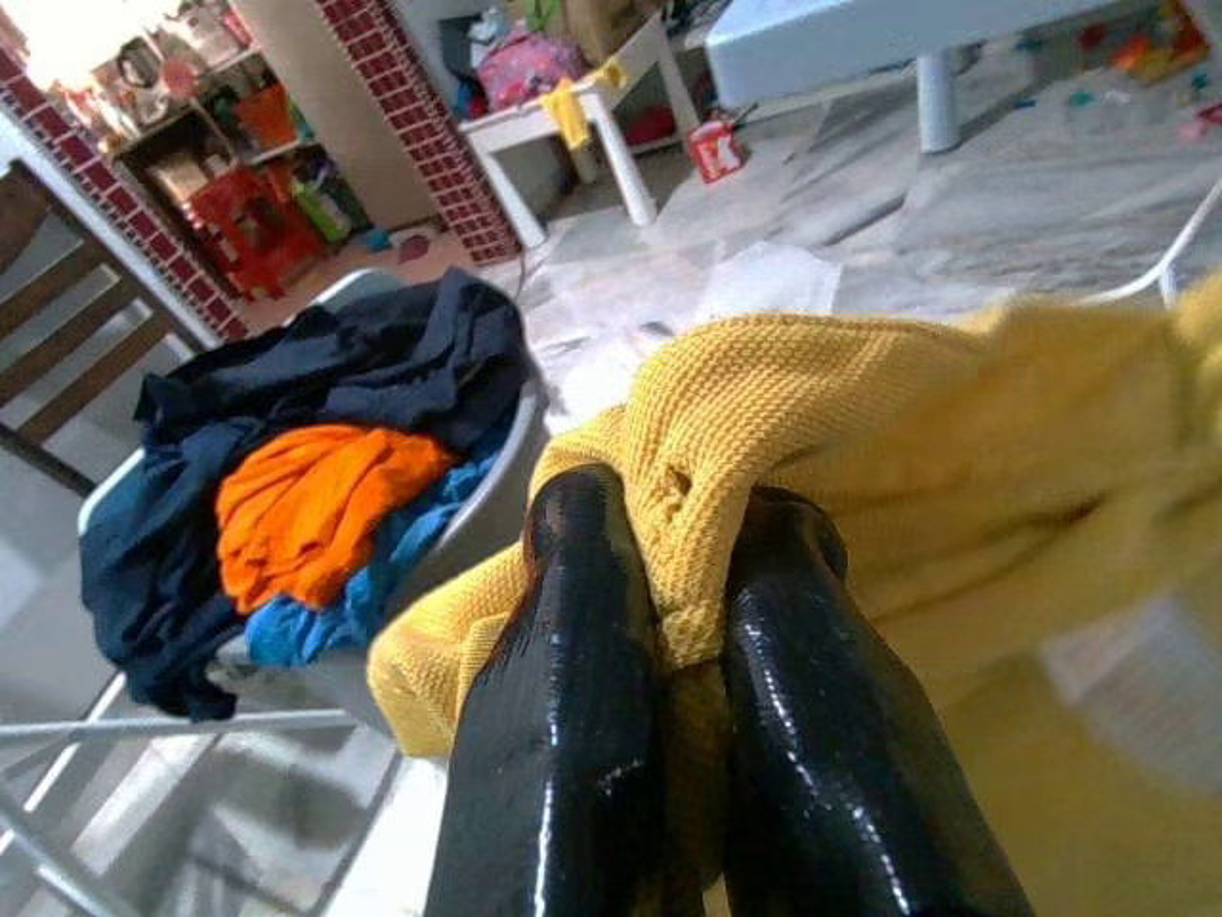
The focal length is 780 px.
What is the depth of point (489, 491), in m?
0.573
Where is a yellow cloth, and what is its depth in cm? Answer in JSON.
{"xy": [302, 505], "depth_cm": 56.2}
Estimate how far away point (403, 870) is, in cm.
100.4
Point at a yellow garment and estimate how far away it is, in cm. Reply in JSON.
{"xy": [1016, 469], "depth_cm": 10.9}
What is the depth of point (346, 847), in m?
1.064
